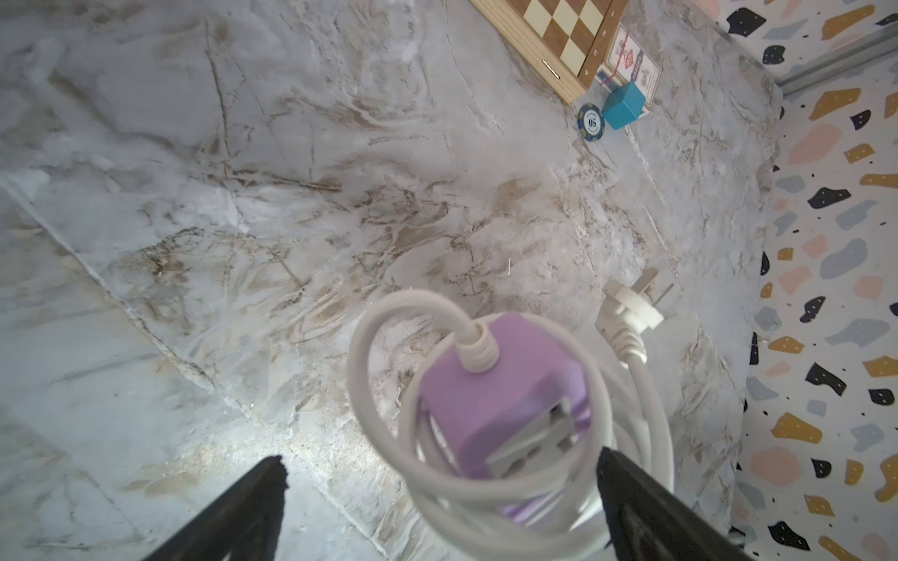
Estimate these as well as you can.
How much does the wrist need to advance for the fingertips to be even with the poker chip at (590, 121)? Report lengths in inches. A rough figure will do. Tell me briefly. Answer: The poker chip at (590, 121): 14 inches.
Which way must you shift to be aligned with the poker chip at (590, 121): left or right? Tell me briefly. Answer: Right, judging by the image.
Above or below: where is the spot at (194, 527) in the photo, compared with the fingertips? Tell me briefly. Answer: The spot at (194, 527) appears below the fingertips in the photo.
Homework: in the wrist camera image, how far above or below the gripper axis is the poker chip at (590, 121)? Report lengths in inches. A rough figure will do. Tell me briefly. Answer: About 3 inches up.
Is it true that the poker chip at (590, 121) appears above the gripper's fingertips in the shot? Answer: Yes.
